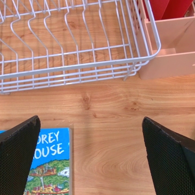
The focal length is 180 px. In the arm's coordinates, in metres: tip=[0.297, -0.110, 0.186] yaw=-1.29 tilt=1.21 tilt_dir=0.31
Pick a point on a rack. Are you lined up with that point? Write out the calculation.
Rack: pixel (63, 68)
Going straight down, the gripper lands at: (96, 141)
Error right in the picture ≈ -0.041 m
Error up in the picture ≈ 0.083 m
Picture right, in the arm's axes = (cos(yaw), sin(yaw)) = (cos(-1.29), sin(-1.29)) = (0.277, -0.961)
Picture up, in the arm's axes = (-sin(yaw), cos(yaw)) = (0.961, 0.277)
Move = error right * picture right + error up * picture up = -0.041 * (0.277, -0.961) + 0.083 * (0.961, 0.277) = (0.068, 0.062) m
Target = tip + move = (0.297, -0.110) + (0.068, 0.062) = (0.365, -0.048) m
Distance to move = sqrt(0.068^2 + 0.062^2) = 0.092 m
Lined up (within 0.02 m)? 0.092 >= 0.02, so no
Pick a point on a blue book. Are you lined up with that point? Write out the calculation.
Blue book: pixel (52, 162)
Going straight down, the gripper lands at: (96, 141)
Error right in the picture ≈ -0.071 m
Error up in the picture ≈ -0.037 m
Picture right, in the arm's axes = (cos(yaw), sin(yaw)) = (cos(-1.29), sin(-1.29)) = (0.277, -0.961)
Picture up, in the arm's axes = (-sin(yaw), cos(yaw)) = (0.961, 0.277)
Move = error right * picture right + error up * picture up = -0.071 * (0.277, -0.961) + (-0.037) * (0.961, 0.277) = (-0.055, 0.058) m
Target = tip + move = (0.297, -0.110) + (-0.055, 0.058) = (0.242, -0.052) m
Distance to move = sqrt((-0.055)^2 + 0.058^2) = 0.080 m
Lined up (within 0.02 m)? 0.080 >= 0.02, so no
